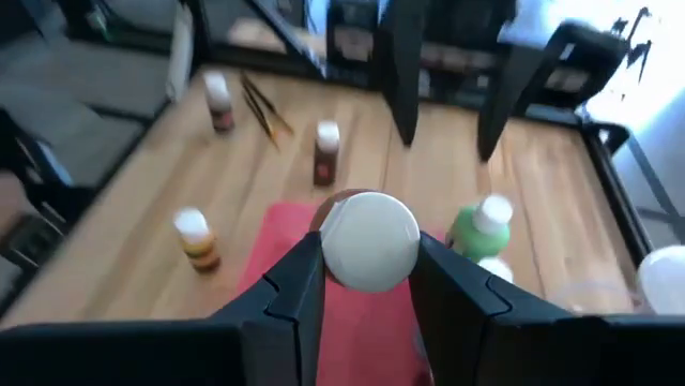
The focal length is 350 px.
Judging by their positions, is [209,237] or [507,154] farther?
[507,154]

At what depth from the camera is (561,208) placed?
521 mm

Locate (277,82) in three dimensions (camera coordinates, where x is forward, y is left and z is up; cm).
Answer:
(66.2, 11.9, 20.5)

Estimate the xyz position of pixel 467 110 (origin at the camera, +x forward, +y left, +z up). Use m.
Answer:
(0.657, -0.239, 0.150)

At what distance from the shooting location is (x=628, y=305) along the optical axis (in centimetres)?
42.8

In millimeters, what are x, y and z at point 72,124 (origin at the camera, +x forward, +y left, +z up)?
(587, 456, 111)

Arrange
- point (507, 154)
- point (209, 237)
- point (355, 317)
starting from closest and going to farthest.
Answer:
point (209, 237), point (355, 317), point (507, 154)

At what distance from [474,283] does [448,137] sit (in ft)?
1.858

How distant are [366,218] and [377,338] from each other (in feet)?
1.064

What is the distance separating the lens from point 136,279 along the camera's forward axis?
39.7 centimetres

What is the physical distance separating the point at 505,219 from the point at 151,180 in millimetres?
450

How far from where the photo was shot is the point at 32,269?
1.254 feet

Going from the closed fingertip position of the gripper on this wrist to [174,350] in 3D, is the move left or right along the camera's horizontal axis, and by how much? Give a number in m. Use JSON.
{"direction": "left", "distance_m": 0.027}

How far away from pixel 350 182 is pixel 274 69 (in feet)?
0.985

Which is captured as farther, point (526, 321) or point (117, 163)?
point (117, 163)

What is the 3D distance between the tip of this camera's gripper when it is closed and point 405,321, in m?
0.320

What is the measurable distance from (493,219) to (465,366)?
0.810ft

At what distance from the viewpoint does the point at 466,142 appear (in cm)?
59.8

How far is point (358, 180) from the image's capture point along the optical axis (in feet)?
1.712

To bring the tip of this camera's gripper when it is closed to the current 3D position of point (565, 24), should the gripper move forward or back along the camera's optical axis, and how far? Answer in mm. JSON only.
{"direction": "forward", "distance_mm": 101}

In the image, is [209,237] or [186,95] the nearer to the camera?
[209,237]

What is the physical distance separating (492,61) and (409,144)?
0.294 ft

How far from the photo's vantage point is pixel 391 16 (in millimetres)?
211

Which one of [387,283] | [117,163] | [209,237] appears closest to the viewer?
[387,283]

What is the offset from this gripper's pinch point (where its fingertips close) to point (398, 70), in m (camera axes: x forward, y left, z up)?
(0.098, -0.024, 0.090)

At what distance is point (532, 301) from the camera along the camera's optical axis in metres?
0.063

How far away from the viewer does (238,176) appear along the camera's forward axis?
0.507 metres
